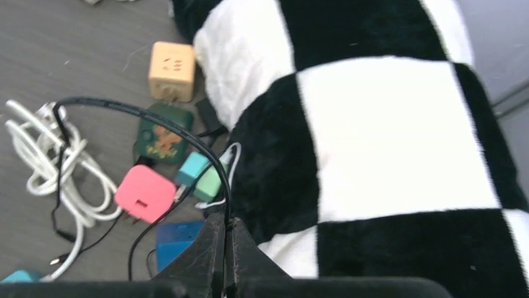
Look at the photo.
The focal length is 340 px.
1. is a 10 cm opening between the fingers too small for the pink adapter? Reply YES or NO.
NO
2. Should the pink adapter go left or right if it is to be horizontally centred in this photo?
right
